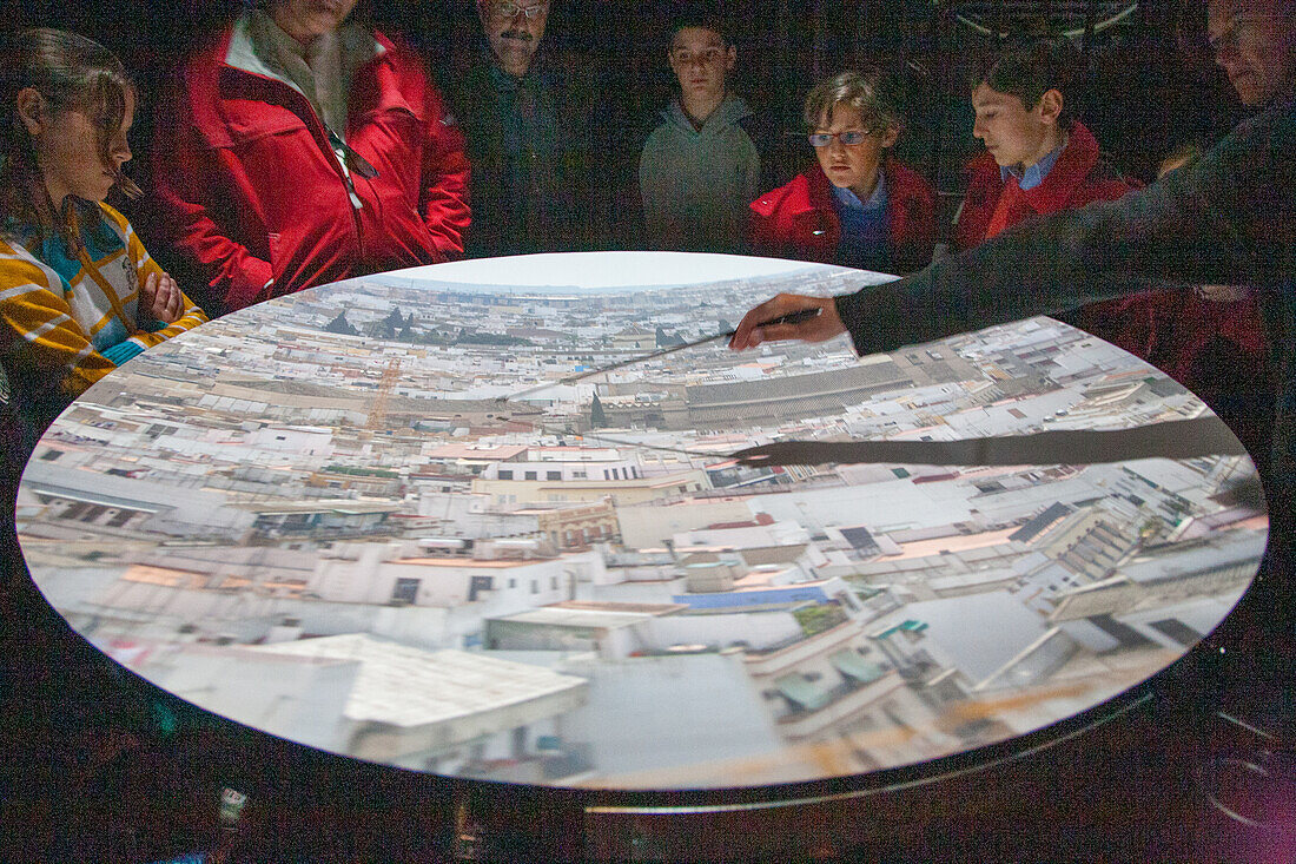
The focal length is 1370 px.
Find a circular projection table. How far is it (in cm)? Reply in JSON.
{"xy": [617, 526], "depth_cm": 206.2}
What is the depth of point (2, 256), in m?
2.77
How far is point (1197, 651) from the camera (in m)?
1.68
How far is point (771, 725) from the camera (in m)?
1.61
